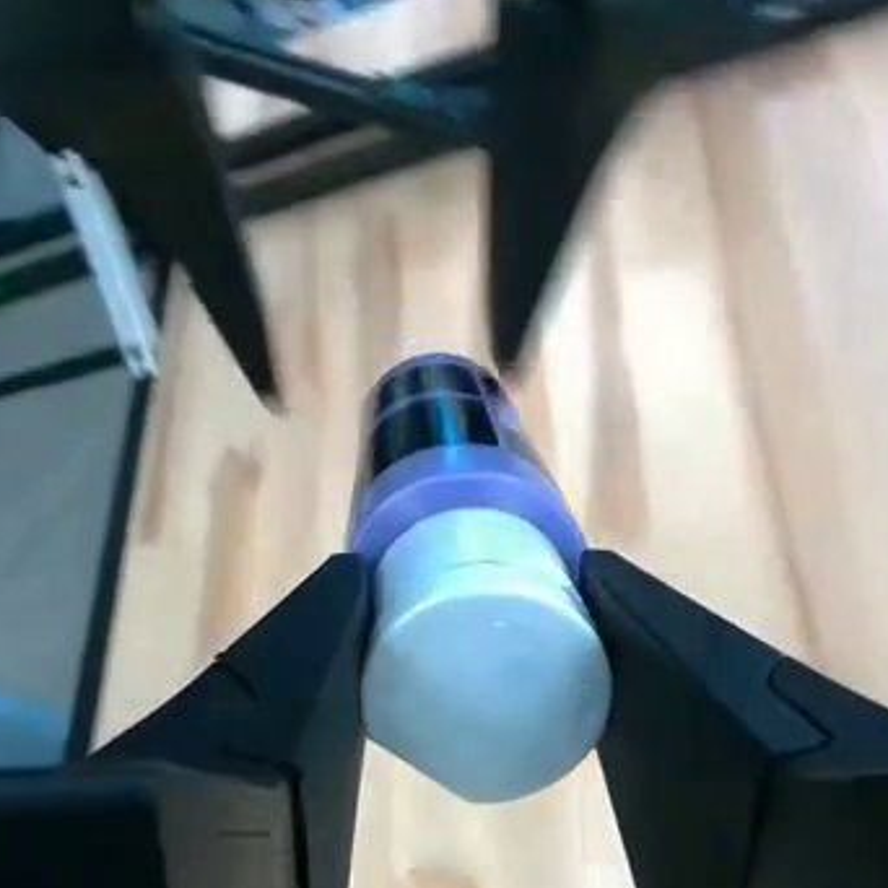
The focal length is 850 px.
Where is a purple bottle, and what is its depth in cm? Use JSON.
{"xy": [486, 676], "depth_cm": 8.8}
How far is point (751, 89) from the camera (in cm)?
47.3
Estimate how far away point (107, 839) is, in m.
0.035
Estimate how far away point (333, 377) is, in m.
0.514
